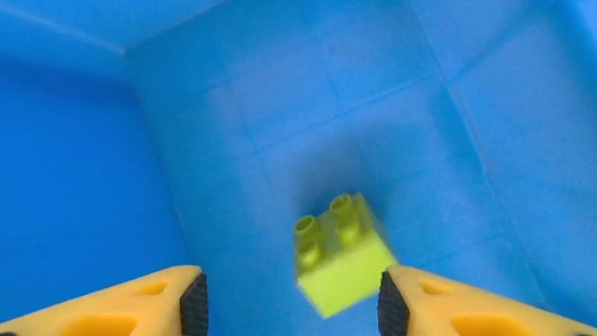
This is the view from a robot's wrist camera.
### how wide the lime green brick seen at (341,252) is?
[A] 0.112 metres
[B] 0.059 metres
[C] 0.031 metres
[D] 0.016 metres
[C] 0.031 metres

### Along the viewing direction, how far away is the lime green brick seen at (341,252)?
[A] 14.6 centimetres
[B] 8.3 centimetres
[A] 14.6 centimetres

